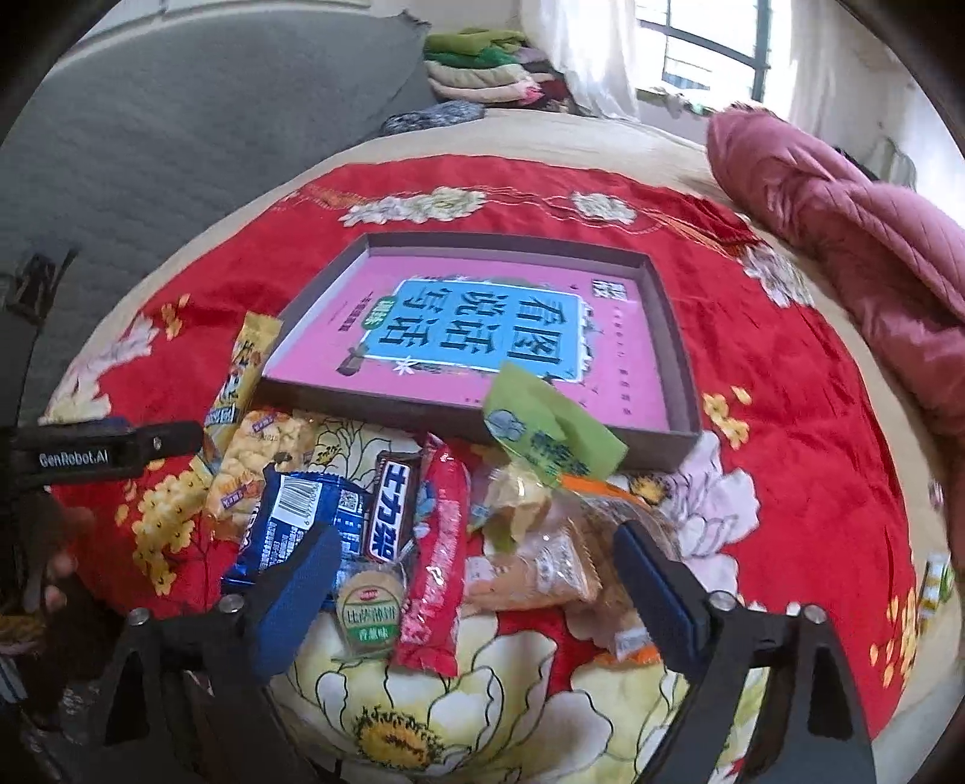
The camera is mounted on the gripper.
If the photo is revealed on screen with a downward wipe, which of the red packet seen at (430,611) or the green packet seen at (531,417) shows up first?
the green packet
If a robot used the blue packet seen at (300,499)'s position as its estimate of where the green packet seen at (531,417) is, which way would that estimate be off in the image, left or right?
left
Which would a vertical shutter slit moving right-to-left across the frame expose last, the green packet seen at (531,417) or the blue packet seen at (300,499)?
the blue packet
To make the red packet seen at (430,611) as far from the camera as the green packet seen at (531,417), which way would the red packet seen at (430,611) need to move, away from the camera or toward the camera?
away from the camera
If the red packet seen at (430,611) and the green packet seen at (531,417) were towed in a line straight toward the camera, would the red packet seen at (430,611) be in front?
yes
